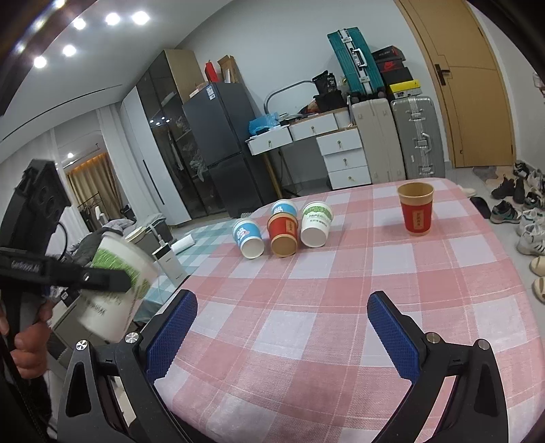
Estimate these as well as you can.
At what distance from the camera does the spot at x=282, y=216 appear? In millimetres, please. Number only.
476
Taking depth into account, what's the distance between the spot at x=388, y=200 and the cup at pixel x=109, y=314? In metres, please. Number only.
0.597
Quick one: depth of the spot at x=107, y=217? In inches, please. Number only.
137.4
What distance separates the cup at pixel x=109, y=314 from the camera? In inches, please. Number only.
4.7
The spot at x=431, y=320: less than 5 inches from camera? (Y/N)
N.
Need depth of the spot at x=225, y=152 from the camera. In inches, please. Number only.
77.6
